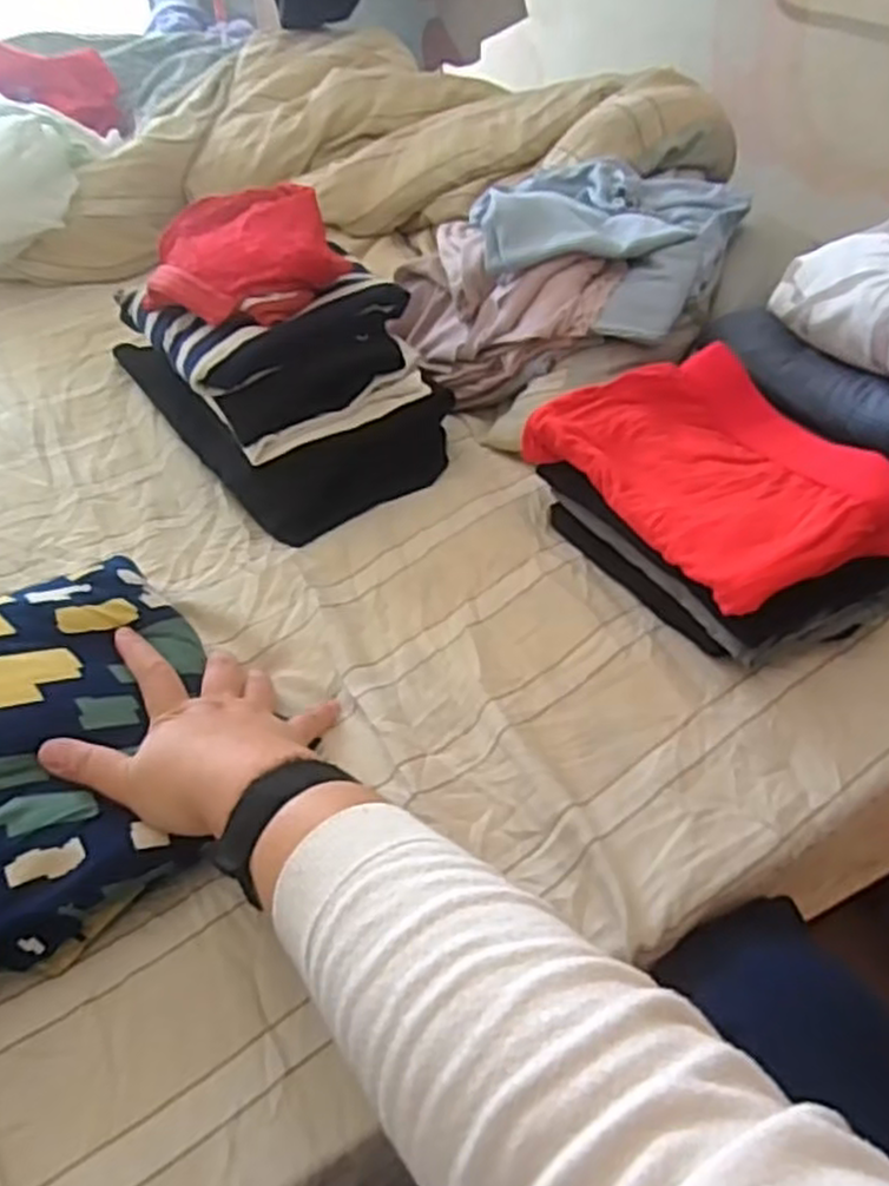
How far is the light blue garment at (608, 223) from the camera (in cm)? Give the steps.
Edge pixels: (469, 215), (746, 215)
Physical span: about 23.7 cm
Span in the image = 746 - 469 = 277 px
Focal length: about 860 px
Depth = focal length * physical span / span in the image = 860 * 23.7 / 277 = 73.6 cm
